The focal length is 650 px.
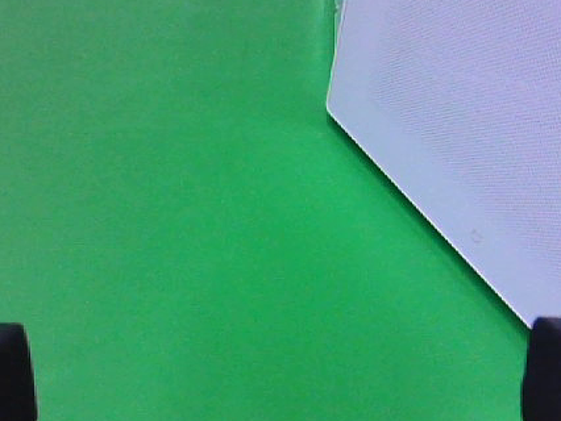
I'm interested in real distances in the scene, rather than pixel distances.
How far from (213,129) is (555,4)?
299 millimetres

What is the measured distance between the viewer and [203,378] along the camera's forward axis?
0.40 meters

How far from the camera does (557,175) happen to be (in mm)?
363

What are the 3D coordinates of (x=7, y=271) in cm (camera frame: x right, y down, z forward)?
(-18.4, 4.1, 44.3)

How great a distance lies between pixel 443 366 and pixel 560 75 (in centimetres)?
19.0

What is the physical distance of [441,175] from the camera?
0.45m

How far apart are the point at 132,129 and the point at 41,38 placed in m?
0.16

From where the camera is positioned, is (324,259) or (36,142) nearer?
(324,259)

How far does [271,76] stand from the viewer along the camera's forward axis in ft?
1.98

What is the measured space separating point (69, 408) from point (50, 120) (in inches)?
10.28

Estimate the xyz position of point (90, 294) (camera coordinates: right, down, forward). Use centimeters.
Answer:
(-12.7, 5.6, 43.5)

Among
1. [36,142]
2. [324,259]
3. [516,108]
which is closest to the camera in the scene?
[516,108]

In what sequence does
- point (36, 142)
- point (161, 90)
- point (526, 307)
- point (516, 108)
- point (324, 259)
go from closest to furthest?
point (516, 108) → point (526, 307) → point (324, 259) → point (36, 142) → point (161, 90)

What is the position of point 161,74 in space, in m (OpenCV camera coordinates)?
(-0.110, -0.125, 0.596)

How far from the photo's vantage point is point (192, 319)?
16.79 inches

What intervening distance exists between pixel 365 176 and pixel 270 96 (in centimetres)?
12.4

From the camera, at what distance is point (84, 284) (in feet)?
1.44

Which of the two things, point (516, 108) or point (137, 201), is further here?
point (137, 201)

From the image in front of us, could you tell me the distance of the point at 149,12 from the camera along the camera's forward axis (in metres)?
0.66

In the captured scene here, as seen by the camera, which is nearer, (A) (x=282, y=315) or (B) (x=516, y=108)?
(B) (x=516, y=108)

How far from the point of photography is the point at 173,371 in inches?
15.79

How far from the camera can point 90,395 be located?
388 mm

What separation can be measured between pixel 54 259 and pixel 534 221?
12.41 inches
